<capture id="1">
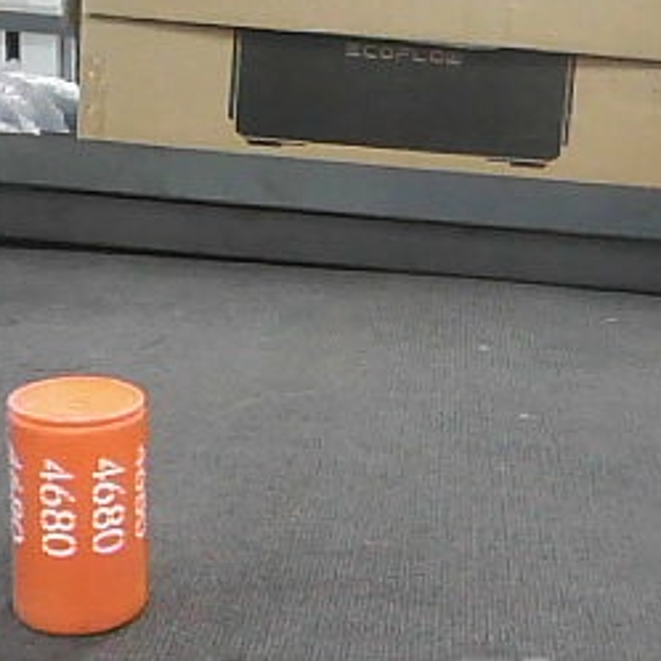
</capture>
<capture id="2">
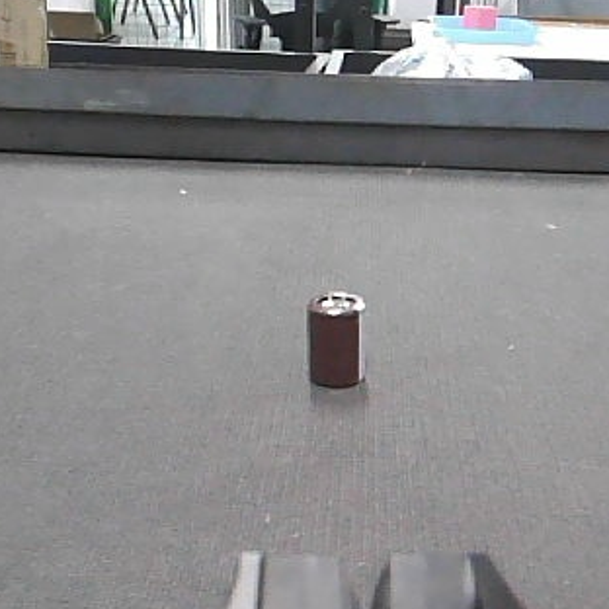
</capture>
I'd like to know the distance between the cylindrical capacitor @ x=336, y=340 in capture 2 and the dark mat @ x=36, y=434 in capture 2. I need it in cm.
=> distance from the cylindrical capacitor @ x=336, y=340 in capture 2 to the dark mat @ x=36, y=434 in capture 2 is roughly 15.3 cm
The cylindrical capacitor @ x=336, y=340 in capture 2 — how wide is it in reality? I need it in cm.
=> Width-wise, the cylindrical capacitor @ x=336, y=340 in capture 2 comes in at 2.7 cm.
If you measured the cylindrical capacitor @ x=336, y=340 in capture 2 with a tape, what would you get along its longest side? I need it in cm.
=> Based on the photo, the length of the cylindrical capacitor @ x=336, y=340 in capture 2 is estimated at 5.2 cm.
